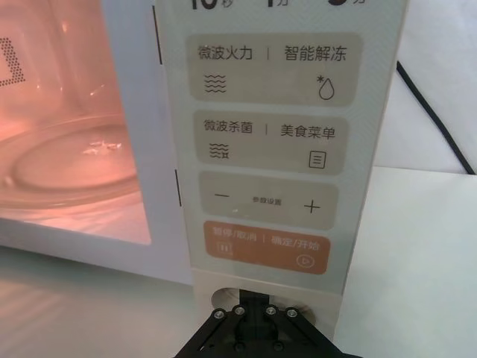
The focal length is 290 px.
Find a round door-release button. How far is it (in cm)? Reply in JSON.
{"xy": [224, 298], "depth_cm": 17.4}
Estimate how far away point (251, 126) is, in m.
0.111
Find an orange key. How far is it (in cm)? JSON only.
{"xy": [264, 247], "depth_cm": 13.8}
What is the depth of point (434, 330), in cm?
19.6
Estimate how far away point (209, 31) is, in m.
0.098
